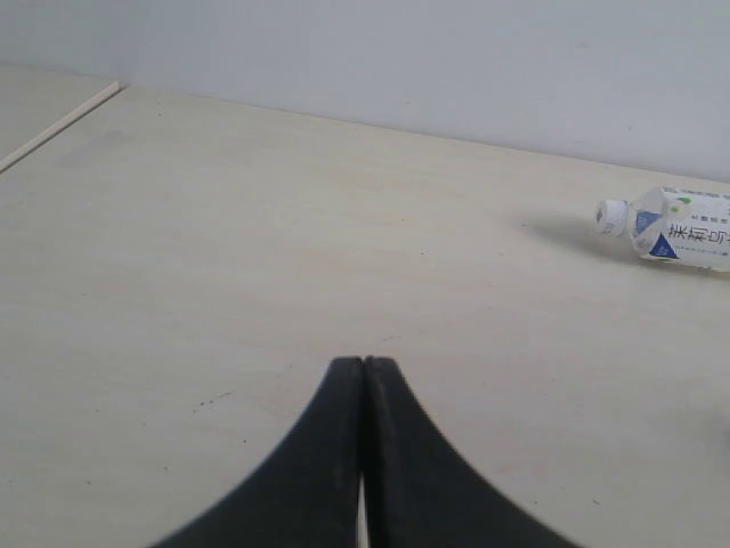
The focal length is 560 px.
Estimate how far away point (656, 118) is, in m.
0.630
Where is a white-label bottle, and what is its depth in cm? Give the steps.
Position in the image: (673, 228)
Endpoints: (659, 260), (668, 187)
Apparent span = √((668 - 659)² + (260 - 187)²) = 74 px
Real span ≈ 6.0 cm
Depth = focal length × real span / apparent span = 560 × 6.0 / 74 = 45.4 cm
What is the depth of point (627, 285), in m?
0.460
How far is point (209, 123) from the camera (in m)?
0.629
